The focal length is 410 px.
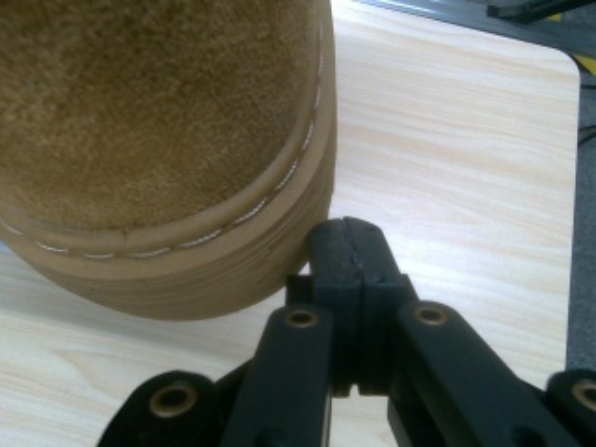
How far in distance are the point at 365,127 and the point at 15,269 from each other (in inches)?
11.15

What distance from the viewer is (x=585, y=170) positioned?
1076 mm

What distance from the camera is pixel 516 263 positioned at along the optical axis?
0.990ft

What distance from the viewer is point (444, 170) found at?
0.325 m

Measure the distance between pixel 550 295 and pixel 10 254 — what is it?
397mm

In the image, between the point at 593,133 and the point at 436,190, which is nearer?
the point at 436,190

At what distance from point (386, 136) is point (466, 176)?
0.072m

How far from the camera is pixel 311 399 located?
0.053 m

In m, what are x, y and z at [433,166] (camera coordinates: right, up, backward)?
(0.110, 0.046, -0.326)

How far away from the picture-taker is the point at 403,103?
34.0 centimetres

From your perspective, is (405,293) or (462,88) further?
(462,88)

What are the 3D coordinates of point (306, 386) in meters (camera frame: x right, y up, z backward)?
(0.001, -0.023, -0.056)

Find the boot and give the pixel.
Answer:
(125,120)

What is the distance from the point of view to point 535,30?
3.844 ft

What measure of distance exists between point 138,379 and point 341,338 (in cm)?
24.0

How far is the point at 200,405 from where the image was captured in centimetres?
5.6

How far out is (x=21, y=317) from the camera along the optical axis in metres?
0.282

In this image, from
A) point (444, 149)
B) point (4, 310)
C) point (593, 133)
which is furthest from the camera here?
point (593, 133)
